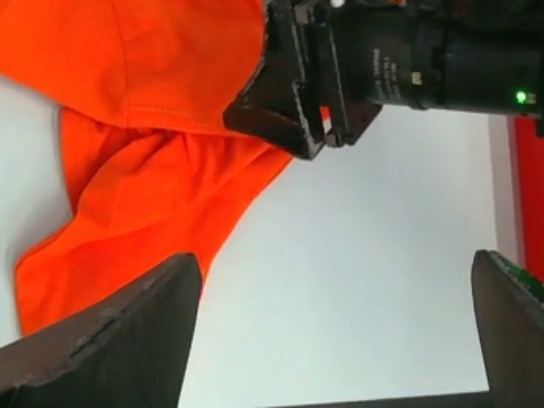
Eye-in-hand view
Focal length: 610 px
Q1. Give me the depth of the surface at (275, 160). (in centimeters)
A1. Approx. 50 centimeters

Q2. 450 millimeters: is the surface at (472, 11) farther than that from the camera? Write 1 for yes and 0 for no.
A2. 0

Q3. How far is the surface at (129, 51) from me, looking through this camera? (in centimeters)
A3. Approx. 45 centimeters

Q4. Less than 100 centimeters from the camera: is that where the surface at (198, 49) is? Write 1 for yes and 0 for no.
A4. 1

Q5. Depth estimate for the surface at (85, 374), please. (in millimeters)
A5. Approx. 88 millimeters

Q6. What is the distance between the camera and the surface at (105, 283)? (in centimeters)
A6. Approx. 42 centimeters

